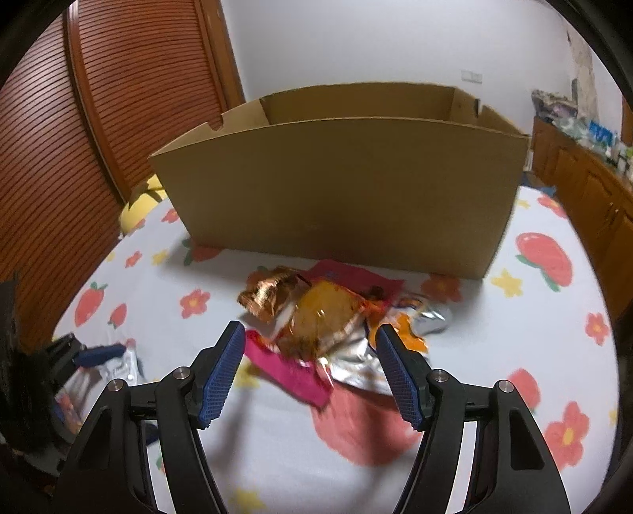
- Could you estimate how far the spot at (301, 448) is from the camera (meters)?
- Roughly 0.111 metres.
- Could you estimate how far the spot at (156, 358) is from the camera (meters)?
- Roughly 0.168 metres.
- Could you estimate how far the spot at (225, 179) is from the camera (meters)?
- Roughly 0.174 metres.
- Could you estimate how far the spot at (465, 180) is from the camera (meters)?
- Roughly 0.112 metres.
- Could you estimate how far the spot at (298, 111) is from the camera (meters)?
- Roughly 0.325 metres.
- Could you estimate how far the spot at (296, 85) is from the camera (meters)?
- Roughly 1.661 metres.
